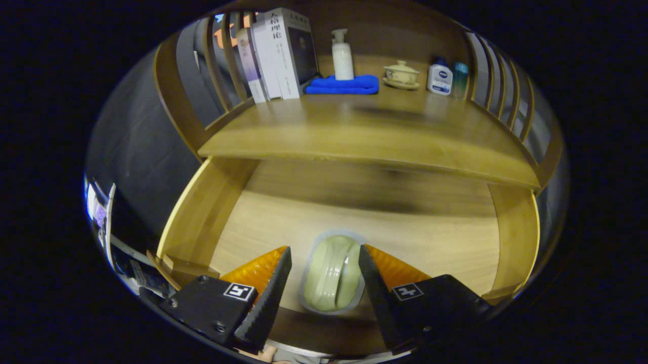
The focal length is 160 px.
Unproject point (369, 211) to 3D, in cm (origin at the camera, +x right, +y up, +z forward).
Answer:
(6.2, -4.8, 23.9)

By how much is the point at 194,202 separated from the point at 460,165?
321 mm

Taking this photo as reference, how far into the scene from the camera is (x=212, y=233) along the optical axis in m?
0.210

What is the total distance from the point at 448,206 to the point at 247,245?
13.57 inches

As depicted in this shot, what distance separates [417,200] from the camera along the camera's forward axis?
24.2 cm

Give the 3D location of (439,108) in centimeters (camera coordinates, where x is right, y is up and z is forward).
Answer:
(19.4, 15.2, 20.3)

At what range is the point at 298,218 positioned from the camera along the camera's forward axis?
0.243m

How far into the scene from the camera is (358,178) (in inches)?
11.19

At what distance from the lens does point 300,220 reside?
0.241m

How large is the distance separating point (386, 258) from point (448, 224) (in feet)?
0.587

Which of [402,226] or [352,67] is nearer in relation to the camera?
[402,226]

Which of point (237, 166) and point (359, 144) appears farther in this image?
point (237, 166)

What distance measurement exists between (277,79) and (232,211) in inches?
11.78

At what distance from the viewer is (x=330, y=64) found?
31.0cm

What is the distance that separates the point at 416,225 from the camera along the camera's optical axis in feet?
0.703

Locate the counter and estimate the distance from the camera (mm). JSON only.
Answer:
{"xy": [374, 131], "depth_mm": 153}

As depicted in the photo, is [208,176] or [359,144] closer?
[359,144]

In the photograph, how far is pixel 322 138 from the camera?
6.03 inches

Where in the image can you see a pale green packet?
[331,272]
